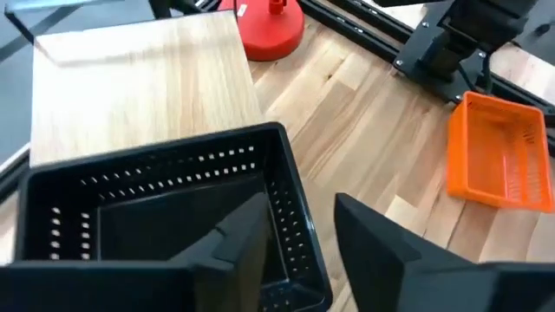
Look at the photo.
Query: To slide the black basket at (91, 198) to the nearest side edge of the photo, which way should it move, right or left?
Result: left
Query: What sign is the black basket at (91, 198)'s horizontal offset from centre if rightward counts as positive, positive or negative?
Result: negative
